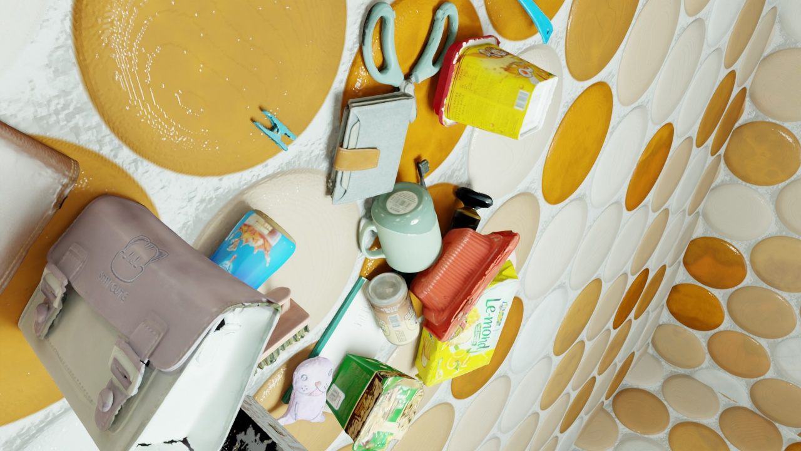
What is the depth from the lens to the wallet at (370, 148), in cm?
68.1
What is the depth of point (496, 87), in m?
0.69
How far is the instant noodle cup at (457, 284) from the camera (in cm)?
83.4
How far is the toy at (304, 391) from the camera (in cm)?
79.1
